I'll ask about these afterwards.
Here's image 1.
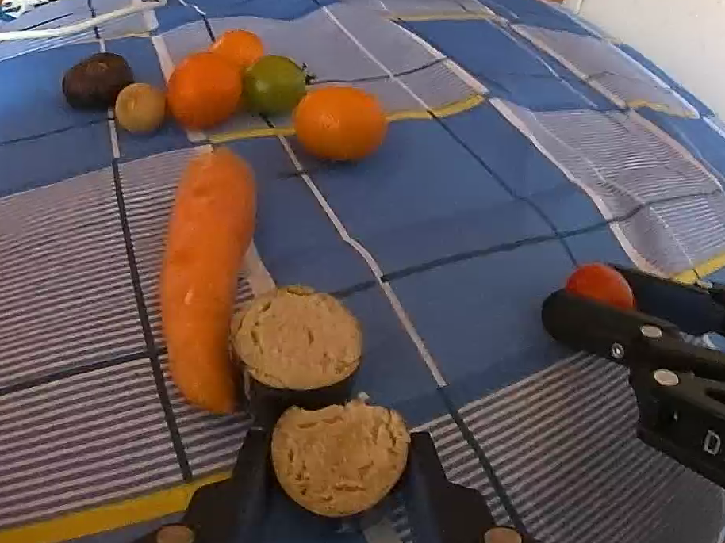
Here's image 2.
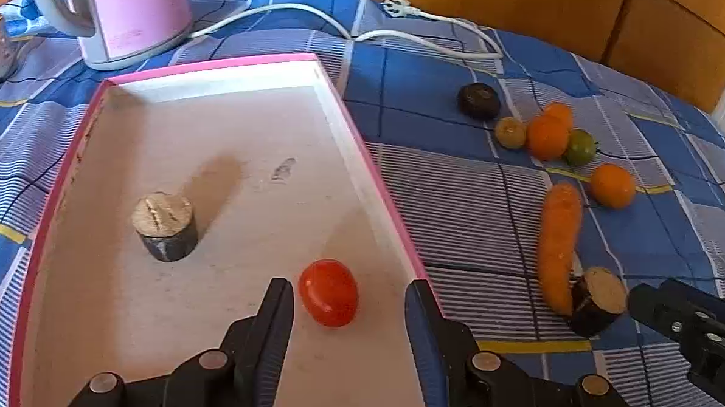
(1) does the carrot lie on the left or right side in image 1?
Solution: left
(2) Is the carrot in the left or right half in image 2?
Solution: right
